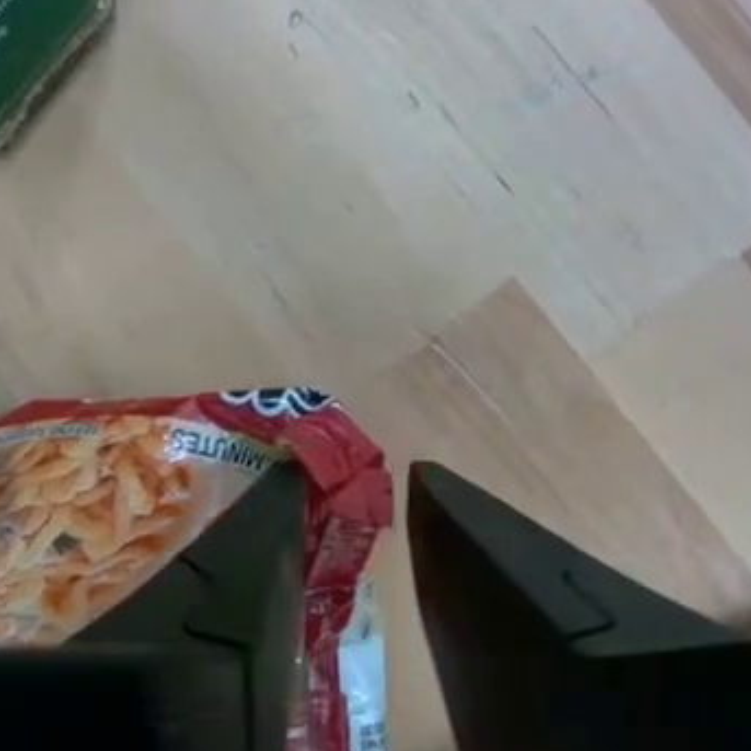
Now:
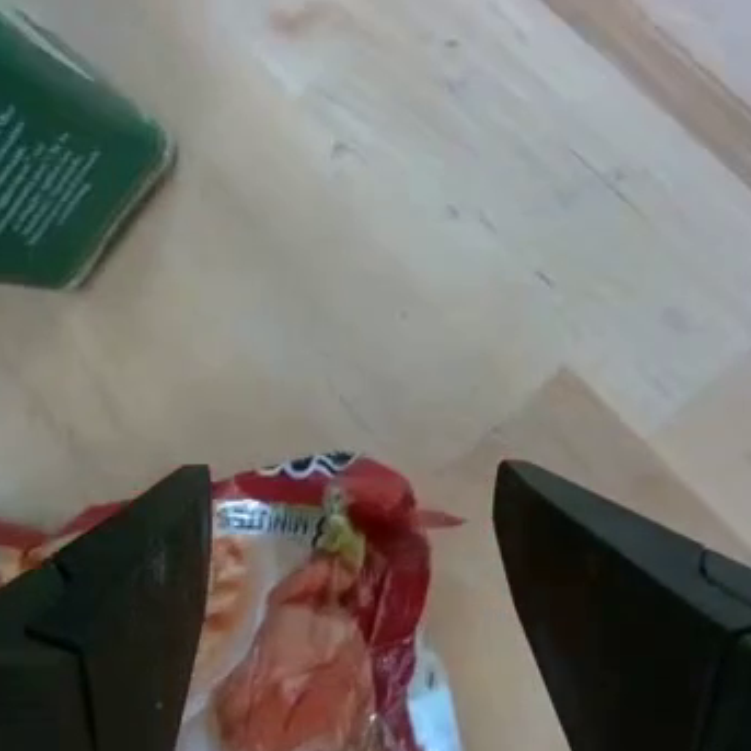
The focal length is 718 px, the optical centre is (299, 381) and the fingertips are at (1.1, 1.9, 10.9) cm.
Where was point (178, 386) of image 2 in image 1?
[106, 272]
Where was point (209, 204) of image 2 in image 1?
[147, 71]
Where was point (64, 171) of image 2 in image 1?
out of view
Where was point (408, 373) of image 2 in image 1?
[349, 273]
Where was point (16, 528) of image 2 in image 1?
out of view
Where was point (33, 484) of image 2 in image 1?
out of view
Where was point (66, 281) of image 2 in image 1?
out of view
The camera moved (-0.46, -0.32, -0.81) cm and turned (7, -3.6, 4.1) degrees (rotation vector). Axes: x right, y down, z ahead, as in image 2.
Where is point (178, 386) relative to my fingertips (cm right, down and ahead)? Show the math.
In image 1: (106, 272)
Lens distortion: small
Corrected for the turn = (106, 272) rotated by (-7, 3.6, -4.1) degrees = (151, 374)
Shift in x = 151 - 178 = -27 px
Pixels from centre = 151 - 299 = -148 px
Depth = (focal length × move right - pixels from centre × move ahead) / shift = (718 × (-0.46) - (-148) × (-0.81)) / (-27) = (-330.28 - 119.88) / (-27) = -450.16 / (-27) = 16.7 cm
Right of the camera = (x - centre x) × depth / focal length = (178 - 299) × 16.7 / 718 = -2.8 cm
Down from the camera = (y - centre y) × depth / focal length = (386 - 381) × 16.7 / 718 = 0.1 cm
Offset = (right, down, depth) - fingertips = (-2.8, 0.1, 16.7) - (1.1, 1.9, 10.9) = (-3.9, -1.8, 5.8) cm
Would the fingertips close on that exact spot? no
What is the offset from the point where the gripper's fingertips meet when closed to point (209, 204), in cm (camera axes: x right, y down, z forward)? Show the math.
In image 1: (147, 71)
Lens distortion: small
Corrected for the turn = (147, 71) rotated by (-7, 3.6, -4.1) degrees = (181, 182)
Shift in x = 181 - 209 = -28 px
Pixels from centre = 181 - 299 = -118 px
Depth = (focal length × move right - pixels from centre × move ahead) / shift = (718 × (-0.46) - (-118) × (-0.81)) / (-28) = (-330.28 - 95.58) / (-28) = -425.86 / (-28) = 15.2 cm
Right of the camera = (x - centre x) × depth / focal length = (209 - 299) × 15.2 / 718 = -1.9 cm
Down from the camera = (y - centre y) × depth / focal length = (204 - 381) × 15.2 / 718 = -3.7 cm
Offset = (right, down, depth) - fingertips = (-1.9, -3.7, 15.2) - (1.1, 1.9, 10.9) = (-3.0, -5.6, 4.3) cm
Would the fingertips close on that exact spot? no
